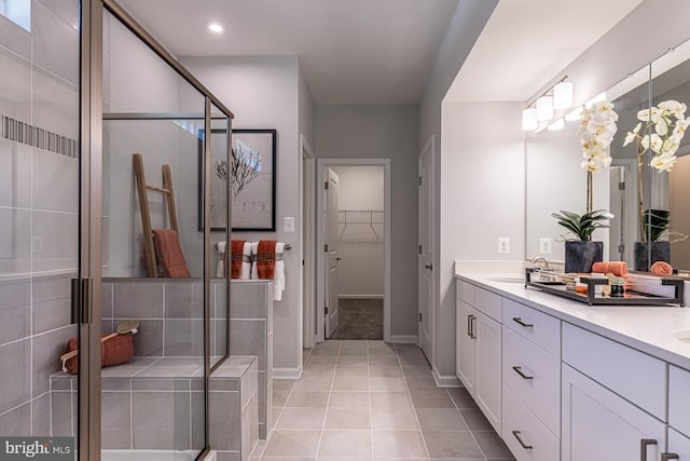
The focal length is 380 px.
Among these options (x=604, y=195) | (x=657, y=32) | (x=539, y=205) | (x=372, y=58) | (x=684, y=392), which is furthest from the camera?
(x=372, y=58)

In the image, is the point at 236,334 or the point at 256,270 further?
the point at 256,270

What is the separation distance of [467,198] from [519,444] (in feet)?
5.64

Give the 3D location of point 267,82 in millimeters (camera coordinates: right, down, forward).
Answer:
(-628, -1204, 3129)

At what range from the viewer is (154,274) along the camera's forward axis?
5.60 ft

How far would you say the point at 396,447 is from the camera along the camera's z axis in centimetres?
207

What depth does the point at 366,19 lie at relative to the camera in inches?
101

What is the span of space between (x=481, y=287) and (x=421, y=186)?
1.85m

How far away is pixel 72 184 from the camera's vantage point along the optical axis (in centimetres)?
102

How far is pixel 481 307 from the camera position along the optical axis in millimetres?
2275

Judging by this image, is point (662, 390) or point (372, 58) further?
point (372, 58)

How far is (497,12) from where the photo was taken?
1.74 meters

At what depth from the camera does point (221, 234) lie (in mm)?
2107

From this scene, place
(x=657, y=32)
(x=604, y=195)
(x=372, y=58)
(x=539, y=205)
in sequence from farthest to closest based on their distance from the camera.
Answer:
(x=372, y=58) > (x=539, y=205) > (x=604, y=195) > (x=657, y=32)

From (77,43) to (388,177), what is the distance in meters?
3.40

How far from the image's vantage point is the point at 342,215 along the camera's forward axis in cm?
731

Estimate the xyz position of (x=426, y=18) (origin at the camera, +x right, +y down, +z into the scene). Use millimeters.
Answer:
(541, -1403, 2549)

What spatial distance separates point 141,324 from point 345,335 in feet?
10.4

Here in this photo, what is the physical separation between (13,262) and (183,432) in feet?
3.57

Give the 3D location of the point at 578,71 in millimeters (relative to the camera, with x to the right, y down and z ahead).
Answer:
(1373, -932, 2258)

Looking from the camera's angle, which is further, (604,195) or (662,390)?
(604,195)

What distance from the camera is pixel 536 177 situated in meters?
2.73

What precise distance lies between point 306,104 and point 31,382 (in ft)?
10.2
